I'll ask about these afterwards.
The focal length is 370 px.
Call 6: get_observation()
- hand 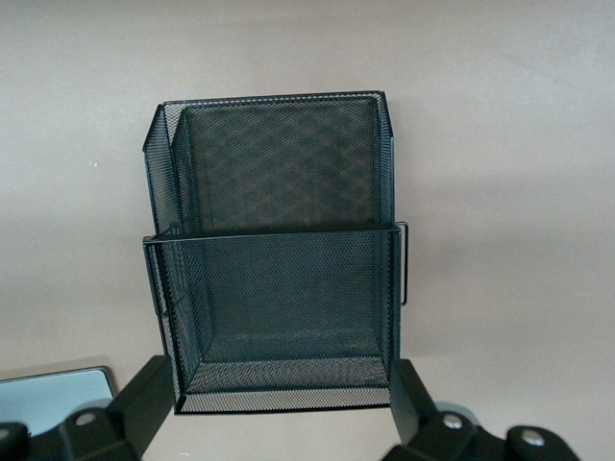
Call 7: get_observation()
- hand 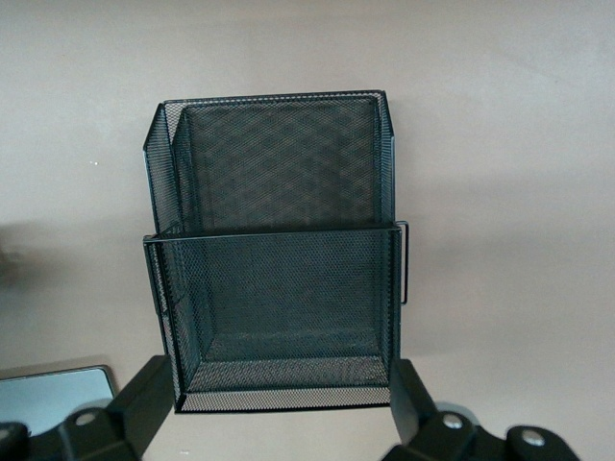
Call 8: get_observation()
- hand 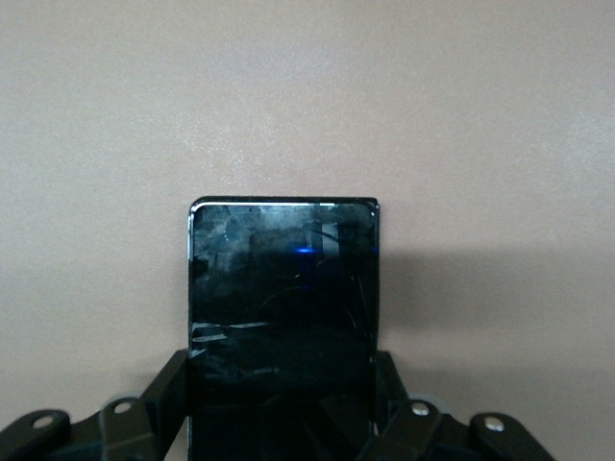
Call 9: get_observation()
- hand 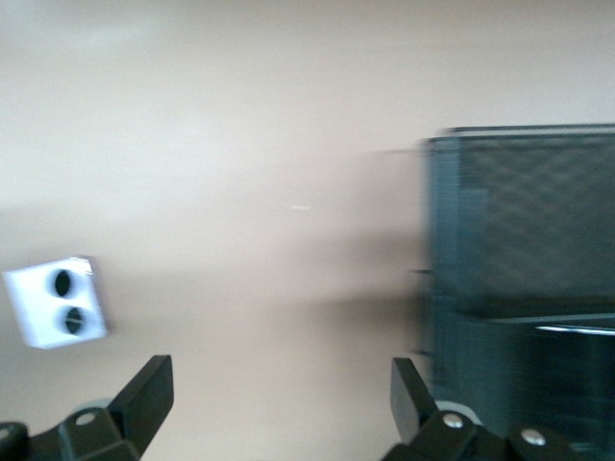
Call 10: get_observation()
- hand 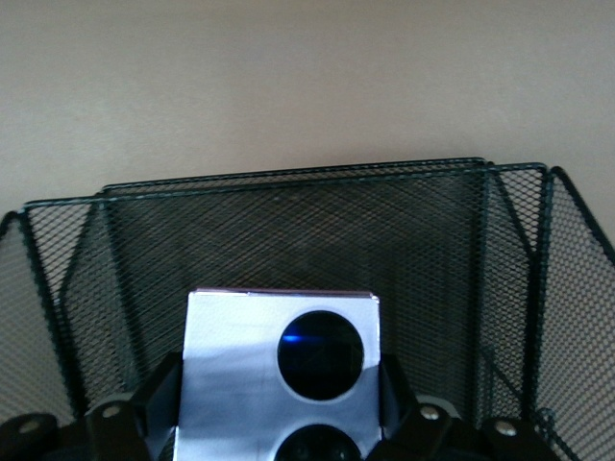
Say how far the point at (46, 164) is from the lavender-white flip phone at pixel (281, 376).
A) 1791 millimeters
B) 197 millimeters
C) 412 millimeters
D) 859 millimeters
B) 197 millimeters
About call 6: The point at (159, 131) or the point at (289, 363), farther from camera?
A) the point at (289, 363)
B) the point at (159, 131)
A) the point at (289, 363)
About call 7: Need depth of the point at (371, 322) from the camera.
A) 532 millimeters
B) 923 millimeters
A) 532 millimeters
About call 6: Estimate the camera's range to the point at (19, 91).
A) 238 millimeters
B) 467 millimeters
B) 467 millimeters
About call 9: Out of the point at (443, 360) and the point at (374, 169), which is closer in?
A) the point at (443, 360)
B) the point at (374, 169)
A) the point at (443, 360)
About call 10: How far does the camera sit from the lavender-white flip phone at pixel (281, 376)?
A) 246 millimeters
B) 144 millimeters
B) 144 millimeters
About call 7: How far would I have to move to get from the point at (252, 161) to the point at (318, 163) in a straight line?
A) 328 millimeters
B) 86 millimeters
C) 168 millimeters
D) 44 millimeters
B) 86 millimeters
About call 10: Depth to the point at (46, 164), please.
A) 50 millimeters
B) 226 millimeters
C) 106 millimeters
B) 226 millimeters
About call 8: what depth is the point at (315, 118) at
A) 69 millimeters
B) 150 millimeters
B) 150 millimeters
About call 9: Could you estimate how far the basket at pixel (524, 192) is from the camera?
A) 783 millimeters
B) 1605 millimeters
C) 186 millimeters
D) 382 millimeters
D) 382 millimeters
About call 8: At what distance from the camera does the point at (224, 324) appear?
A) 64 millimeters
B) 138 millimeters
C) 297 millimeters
B) 138 millimeters
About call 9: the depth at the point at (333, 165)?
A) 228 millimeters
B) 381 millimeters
B) 381 millimeters
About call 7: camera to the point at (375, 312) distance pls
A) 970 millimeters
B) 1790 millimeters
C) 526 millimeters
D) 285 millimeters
C) 526 millimeters
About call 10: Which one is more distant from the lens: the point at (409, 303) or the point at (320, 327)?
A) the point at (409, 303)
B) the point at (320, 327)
A) the point at (409, 303)
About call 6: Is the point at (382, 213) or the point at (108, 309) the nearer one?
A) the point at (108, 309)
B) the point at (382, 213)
B) the point at (382, 213)
